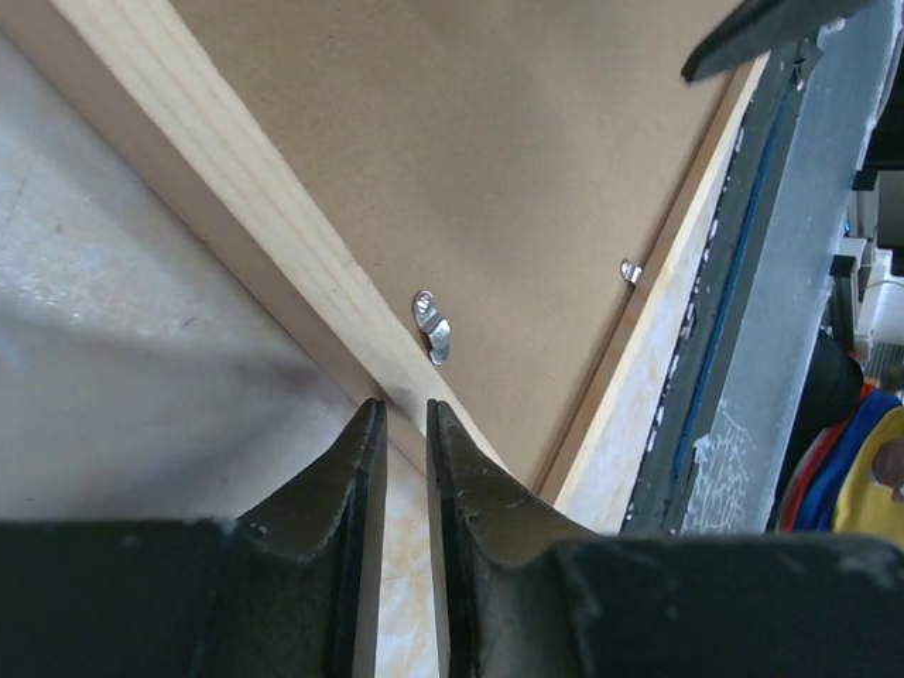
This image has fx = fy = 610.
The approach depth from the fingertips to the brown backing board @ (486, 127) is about 3.1 inches.
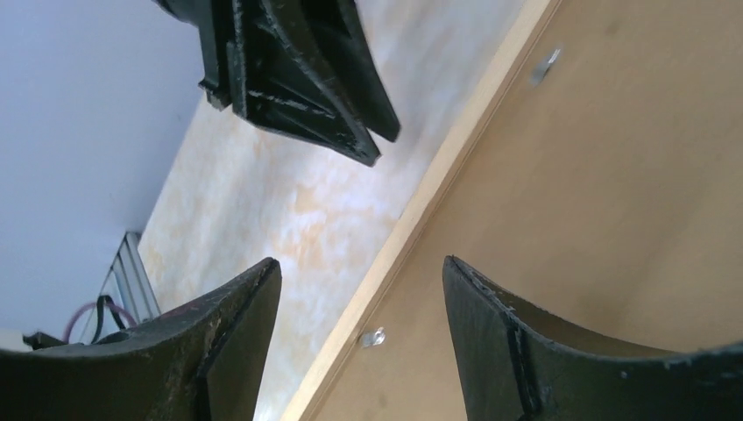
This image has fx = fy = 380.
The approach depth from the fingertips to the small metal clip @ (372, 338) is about 0.5 inches.
